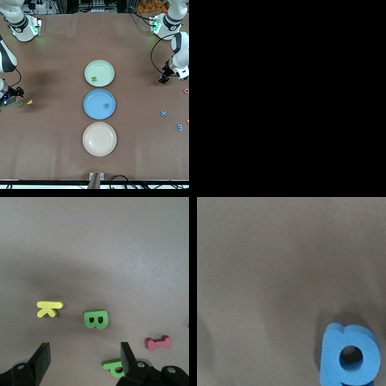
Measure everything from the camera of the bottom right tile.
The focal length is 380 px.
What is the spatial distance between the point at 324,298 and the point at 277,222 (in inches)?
1.39

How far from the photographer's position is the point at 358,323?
15.3 cm

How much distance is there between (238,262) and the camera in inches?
6.13

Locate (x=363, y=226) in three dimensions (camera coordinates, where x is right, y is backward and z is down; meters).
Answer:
(0.027, -0.140, -0.025)

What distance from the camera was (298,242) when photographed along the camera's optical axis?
14.8 cm

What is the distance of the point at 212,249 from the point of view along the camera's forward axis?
156 millimetres

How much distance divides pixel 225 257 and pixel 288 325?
37 mm

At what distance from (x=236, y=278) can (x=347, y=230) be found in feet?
0.162

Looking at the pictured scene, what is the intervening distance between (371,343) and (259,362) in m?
0.051

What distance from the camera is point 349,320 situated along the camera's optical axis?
15.4 centimetres

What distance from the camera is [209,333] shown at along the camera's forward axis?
0.169m

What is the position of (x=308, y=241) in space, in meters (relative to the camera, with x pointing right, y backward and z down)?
(0.007, -0.147, -0.020)

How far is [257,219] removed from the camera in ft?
0.486

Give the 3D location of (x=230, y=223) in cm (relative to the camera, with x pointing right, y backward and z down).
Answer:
(-2.3, -15.1, -2.7)

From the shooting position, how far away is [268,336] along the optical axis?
16.4 centimetres

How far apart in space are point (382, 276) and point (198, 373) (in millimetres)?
92

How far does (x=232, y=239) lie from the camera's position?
0.502 ft

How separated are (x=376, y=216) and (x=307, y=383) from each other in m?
0.078
